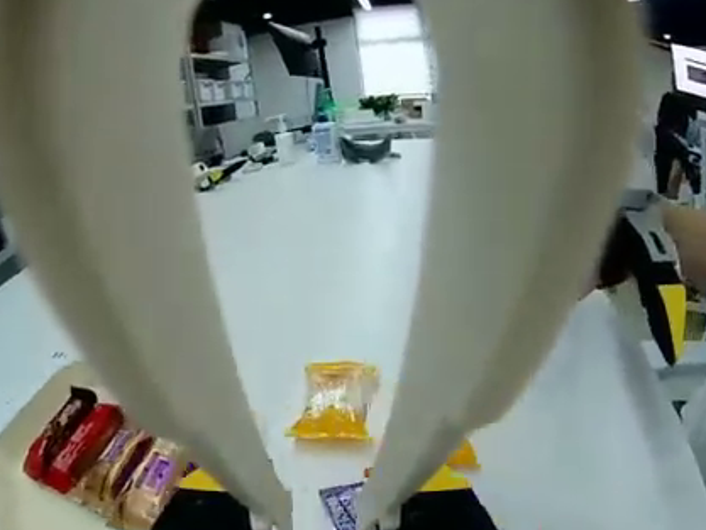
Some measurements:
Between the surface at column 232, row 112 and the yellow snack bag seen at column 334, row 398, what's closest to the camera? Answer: The yellow snack bag seen at column 334, row 398
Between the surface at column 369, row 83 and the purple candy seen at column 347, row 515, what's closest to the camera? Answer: The purple candy seen at column 347, row 515
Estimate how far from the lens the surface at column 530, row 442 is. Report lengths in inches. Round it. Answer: Roughly 7 inches
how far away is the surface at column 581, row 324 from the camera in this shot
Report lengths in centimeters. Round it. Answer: Roughly 28 centimeters
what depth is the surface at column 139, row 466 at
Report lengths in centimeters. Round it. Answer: Roughly 16 centimeters
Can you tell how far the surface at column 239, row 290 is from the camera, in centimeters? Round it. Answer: Roughly 39 centimeters
